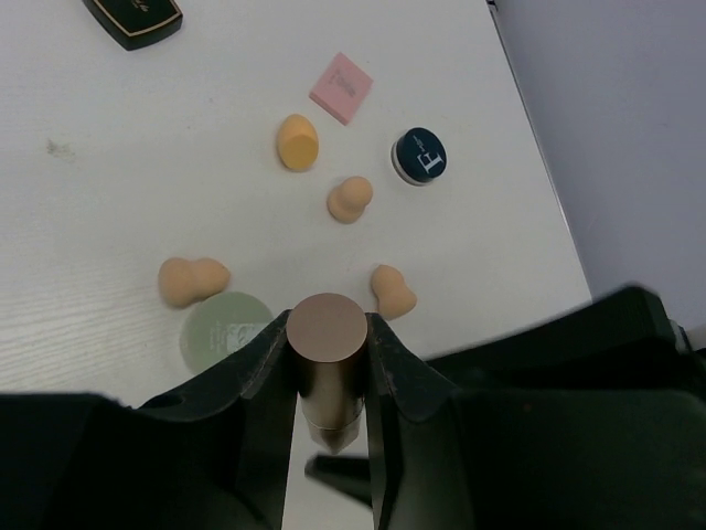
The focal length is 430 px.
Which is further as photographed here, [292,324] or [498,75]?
[498,75]

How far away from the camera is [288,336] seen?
0.117m

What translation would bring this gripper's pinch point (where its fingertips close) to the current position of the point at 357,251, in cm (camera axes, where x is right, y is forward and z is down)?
(1.5, 30.4, -3.8)

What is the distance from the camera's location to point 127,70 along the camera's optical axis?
1.246 ft

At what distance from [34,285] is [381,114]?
0.388 metres

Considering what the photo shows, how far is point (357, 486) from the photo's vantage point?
14.3 centimetres

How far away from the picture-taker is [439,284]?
49.7cm

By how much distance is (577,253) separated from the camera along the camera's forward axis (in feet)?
2.253

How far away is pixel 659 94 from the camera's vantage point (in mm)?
557

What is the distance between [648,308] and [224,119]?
386 millimetres

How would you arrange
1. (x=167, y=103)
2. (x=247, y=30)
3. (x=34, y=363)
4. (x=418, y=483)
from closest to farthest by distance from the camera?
(x=418, y=483), (x=34, y=363), (x=167, y=103), (x=247, y=30)

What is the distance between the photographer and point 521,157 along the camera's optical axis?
623 mm

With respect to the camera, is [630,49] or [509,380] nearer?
[509,380]

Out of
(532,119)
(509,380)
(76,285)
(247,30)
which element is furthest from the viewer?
(532,119)

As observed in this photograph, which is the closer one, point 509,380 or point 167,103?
point 509,380

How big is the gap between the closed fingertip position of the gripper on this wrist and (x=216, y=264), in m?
0.231

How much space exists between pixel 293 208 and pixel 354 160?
9.8 cm

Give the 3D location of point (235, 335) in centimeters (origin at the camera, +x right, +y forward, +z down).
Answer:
(-9.1, 34.8, 5.1)

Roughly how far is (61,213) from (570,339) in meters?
0.358

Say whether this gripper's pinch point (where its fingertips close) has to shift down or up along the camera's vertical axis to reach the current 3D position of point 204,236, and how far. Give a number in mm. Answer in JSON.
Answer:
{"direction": "up", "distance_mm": 47}

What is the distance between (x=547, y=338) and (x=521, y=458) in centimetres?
13.4

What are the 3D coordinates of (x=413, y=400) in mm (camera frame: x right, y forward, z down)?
(11, 75, 22)

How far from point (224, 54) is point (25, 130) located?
0.634 feet

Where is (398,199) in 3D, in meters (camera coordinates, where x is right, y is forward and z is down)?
(0.058, 0.495, -0.083)

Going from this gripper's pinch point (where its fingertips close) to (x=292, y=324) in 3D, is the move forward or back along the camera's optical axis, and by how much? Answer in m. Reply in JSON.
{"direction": "back", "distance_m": 0.037}

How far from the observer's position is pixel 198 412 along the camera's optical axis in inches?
2.58

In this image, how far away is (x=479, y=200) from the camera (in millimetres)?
560
